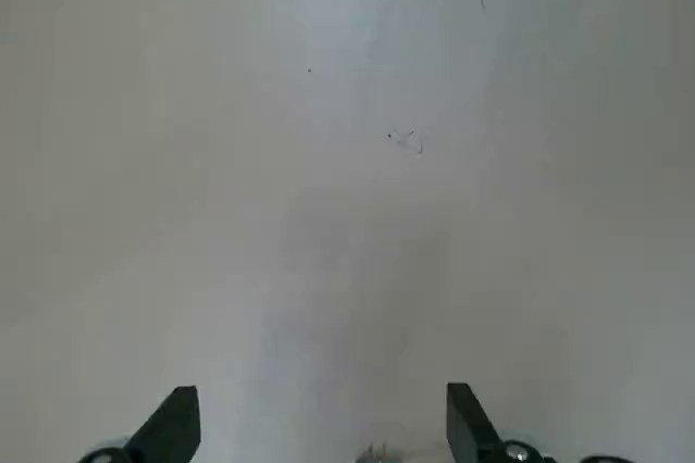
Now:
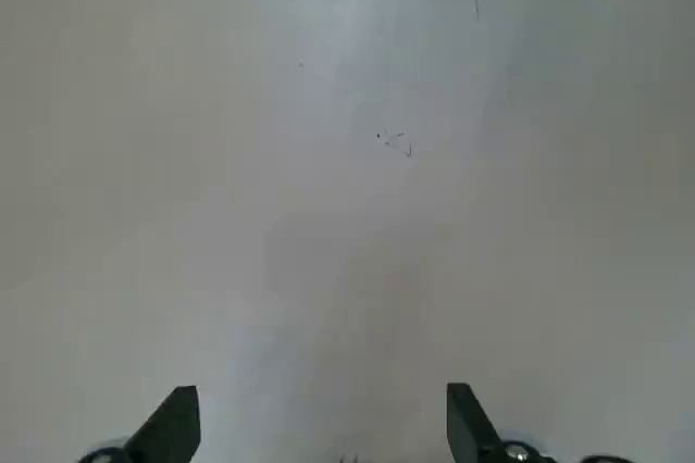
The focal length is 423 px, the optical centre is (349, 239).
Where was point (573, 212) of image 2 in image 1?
[587, 198]
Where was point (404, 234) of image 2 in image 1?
[418, 230]
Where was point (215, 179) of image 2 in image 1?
[233, 189]
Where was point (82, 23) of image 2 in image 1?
[95, 47]
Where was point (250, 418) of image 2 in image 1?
[282, 412]
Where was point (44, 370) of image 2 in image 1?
[88, 375]
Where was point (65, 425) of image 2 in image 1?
[112, 425]
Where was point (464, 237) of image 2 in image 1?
[479, 229]
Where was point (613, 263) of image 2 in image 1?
[630, 246]
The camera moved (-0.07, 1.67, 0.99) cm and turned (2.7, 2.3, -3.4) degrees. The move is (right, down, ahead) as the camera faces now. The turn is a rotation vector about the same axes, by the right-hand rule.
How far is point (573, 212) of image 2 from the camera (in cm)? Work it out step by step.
In image 1: (587, 198)
Lens distortion: small
Corrected for the turn = (587, 198) rotated by (-2.7, -2.3, 3.4) degrees = (566, 232)
Shift in y = 232 − 212 = 20 px
Pixels from centre = 232 − 239 = -7 px
Depth = (focal length × move down − pixels from centre × move ahead) / shift = (423 × 1.67 − (-7) × 0.99) / 20 = (706.41 − (-6.93)) / 20 = 713.34 / 20 = 35.7 cm
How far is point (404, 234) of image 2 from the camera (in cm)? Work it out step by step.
In image 1: (418, 230)
Lens distortion: small
Corrected for the turn = (418, 230) rotated by (-2.7, -2.3, 3.4) degrees = (401, 254)
Shift in y = 254 − 234 = 20 px
Pixels from centre = 254 − 239 = 15 px
Depth = (focal length × move down − pixels from centre × move ahead) / shift = (423 × 1.67 − 15 × 0.99) / 20 = (706.41 − 14.85) / 20 = 691.56 / 20 = 34.6 cm
